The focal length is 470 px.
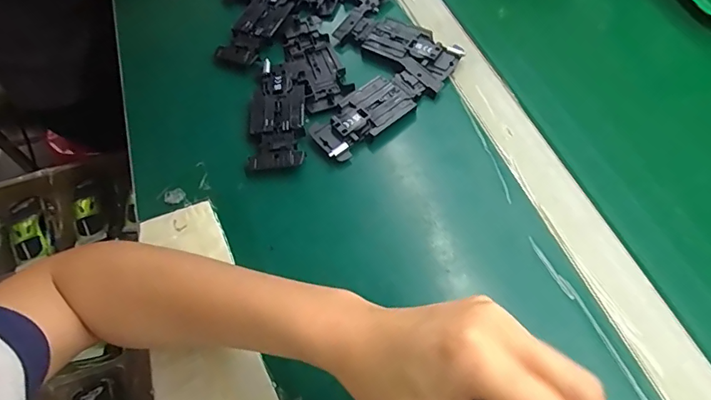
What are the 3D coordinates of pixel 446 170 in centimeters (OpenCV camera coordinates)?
(7.4, -2.4, 38.7)

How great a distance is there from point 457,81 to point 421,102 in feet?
0.145

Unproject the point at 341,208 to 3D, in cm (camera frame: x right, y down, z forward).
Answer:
(-1.1, 0.7, 37.4)

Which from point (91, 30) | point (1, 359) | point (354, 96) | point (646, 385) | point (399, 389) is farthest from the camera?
point (91, 30)

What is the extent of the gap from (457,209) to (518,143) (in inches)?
3.42

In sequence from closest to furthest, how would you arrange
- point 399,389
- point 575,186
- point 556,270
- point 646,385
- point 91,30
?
point 399,389 < point 646,385 < point 556,270 < point 575,186 < point 91,30

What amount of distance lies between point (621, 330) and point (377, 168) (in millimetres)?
210

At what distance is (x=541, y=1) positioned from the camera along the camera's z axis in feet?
1.918

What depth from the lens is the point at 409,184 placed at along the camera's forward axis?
0.381 metres

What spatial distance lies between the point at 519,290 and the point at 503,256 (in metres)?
0.026

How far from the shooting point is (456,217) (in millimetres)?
364

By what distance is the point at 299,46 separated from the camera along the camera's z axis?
0.468 m

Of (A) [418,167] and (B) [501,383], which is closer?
(B) [501,383]

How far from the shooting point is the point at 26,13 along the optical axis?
0.585 metres

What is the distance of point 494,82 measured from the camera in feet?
1.428

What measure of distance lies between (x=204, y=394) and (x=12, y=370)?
0.349ft

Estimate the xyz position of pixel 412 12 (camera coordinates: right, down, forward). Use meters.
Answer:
(0.059, -0.195, 0.493)

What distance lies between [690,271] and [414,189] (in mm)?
207

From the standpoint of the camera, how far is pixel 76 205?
24.67 inches

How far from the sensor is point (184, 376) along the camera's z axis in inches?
11.90

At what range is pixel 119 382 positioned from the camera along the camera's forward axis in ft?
1.726

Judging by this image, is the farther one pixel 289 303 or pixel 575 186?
pixel 575 186

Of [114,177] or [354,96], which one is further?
[114,177]
